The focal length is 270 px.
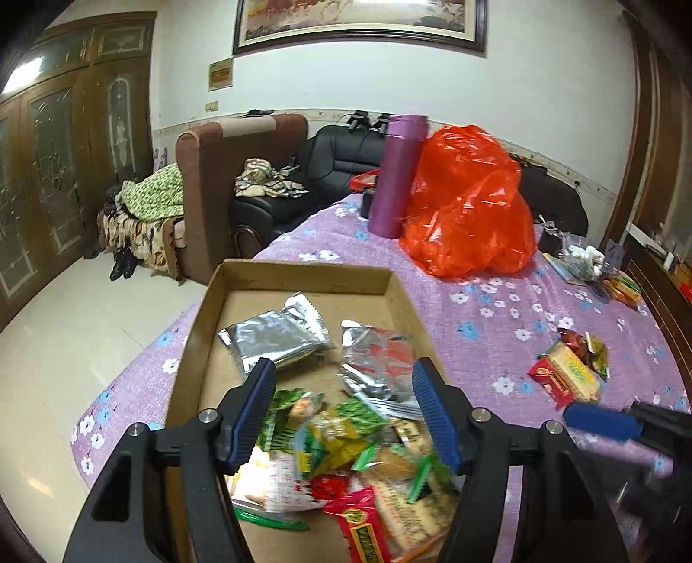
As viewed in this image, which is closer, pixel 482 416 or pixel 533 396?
pixel 482 416

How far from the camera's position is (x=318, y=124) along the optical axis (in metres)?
1.633

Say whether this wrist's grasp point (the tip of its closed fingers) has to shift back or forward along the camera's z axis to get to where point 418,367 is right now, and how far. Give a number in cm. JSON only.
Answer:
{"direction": "back", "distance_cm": 2.0}

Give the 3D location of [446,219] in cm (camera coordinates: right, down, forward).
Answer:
(14.9, -10.5, 35.9)

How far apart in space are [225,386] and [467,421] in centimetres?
19.3

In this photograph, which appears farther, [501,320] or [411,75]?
[411,75]

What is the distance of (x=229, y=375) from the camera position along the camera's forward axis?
0.208 m

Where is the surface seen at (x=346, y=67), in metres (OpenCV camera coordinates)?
(0.007, -1.518, 1.332)

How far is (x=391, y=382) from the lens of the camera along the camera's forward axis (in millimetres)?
193

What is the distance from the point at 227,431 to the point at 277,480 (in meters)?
0.076

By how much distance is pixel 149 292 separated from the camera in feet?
4.586

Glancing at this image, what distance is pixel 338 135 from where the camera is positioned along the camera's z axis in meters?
1.469

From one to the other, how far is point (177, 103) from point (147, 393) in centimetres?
302.4

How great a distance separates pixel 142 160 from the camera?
6.853ft

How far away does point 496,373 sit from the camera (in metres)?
0.243

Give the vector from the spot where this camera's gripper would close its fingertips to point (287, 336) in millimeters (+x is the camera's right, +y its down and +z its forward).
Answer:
(-49, 3, 89)

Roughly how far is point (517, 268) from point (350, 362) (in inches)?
13.69

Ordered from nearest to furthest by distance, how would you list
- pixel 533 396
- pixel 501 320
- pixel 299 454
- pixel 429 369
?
1. pixel 429 369
2. pixel 299 454
3. pixel 533 396
4. pixel 501 320

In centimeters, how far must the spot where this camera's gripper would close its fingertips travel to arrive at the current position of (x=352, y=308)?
17.2

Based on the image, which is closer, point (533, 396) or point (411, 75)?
point (533, 396)

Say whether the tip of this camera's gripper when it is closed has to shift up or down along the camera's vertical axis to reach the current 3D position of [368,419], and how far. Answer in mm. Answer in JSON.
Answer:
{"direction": "down", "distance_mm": 45}

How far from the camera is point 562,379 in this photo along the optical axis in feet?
0.701

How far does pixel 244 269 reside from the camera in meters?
0.286

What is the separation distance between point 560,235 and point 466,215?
370 millimetres

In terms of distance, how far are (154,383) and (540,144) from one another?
2.016 metres

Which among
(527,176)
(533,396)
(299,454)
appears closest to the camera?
(299,454)

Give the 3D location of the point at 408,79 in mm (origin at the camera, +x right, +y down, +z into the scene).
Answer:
(406, -1359, 1265)
